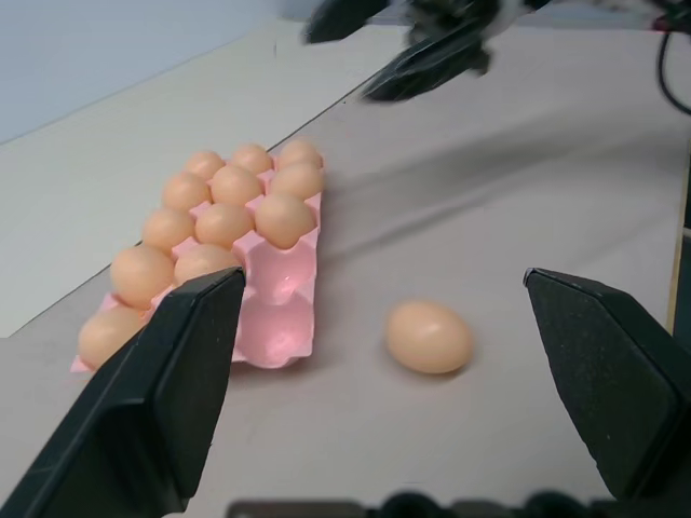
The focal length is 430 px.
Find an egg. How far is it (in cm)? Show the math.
Location: (428, 337)
Opposite edges: (387, 337), (471, 337)
Span in pixels = 471 - 387 = 84 px
Real span ~ 4.4 cm
Depth = focal length * real span / span in pixels = 430 * 4.4 / 84 = 22.5 cm
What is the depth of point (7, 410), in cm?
24.5
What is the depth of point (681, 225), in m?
0.292
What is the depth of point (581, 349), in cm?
8.1
